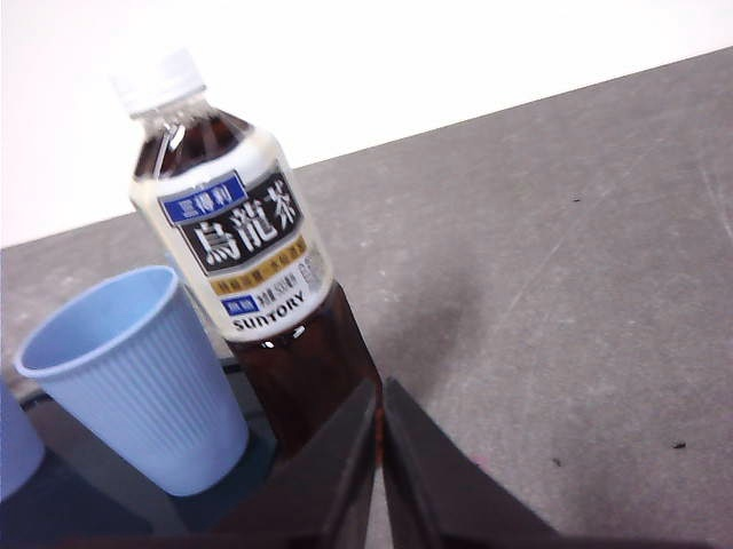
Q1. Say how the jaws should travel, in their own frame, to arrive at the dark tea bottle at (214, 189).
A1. 6.1 cm to the left, 3.1 cm up, 8.8 cm forward.

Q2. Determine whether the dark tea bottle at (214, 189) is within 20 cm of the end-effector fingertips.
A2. Yes.

